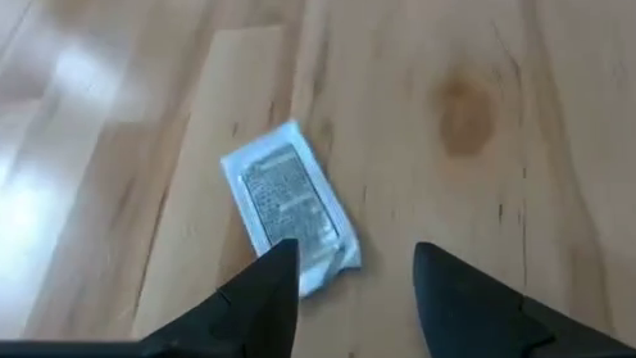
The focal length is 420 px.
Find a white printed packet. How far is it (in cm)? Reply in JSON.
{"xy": [290, 208], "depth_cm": 13.9}
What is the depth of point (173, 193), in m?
0.155
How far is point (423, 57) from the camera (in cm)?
15.8
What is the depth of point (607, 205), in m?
0.118
